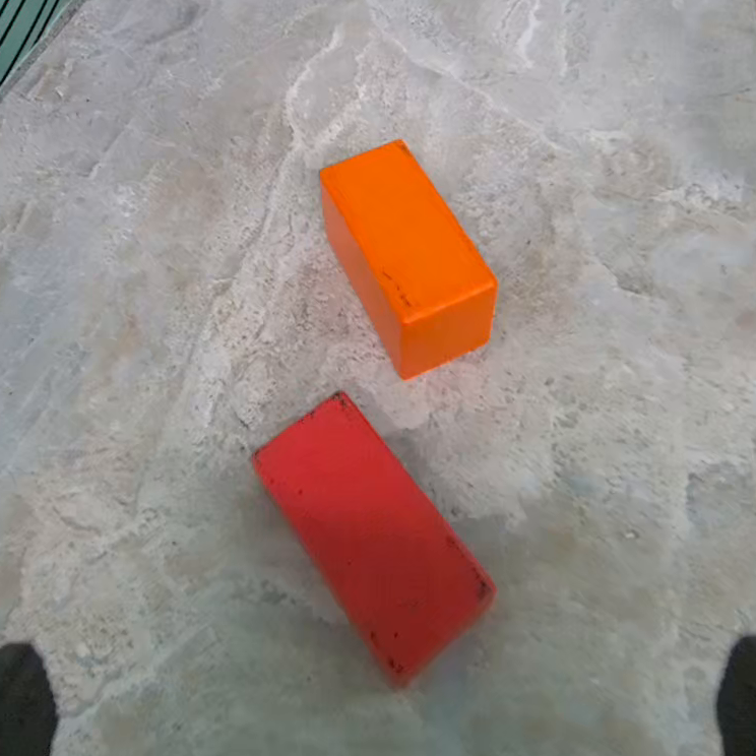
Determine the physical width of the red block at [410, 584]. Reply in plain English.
Best guess: 3.0 centimeters.
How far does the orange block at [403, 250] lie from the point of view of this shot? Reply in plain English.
Close to 18.9 centimeters.
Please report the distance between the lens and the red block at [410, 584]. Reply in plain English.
Roughly 15.5 centimeters from the viewpoint.
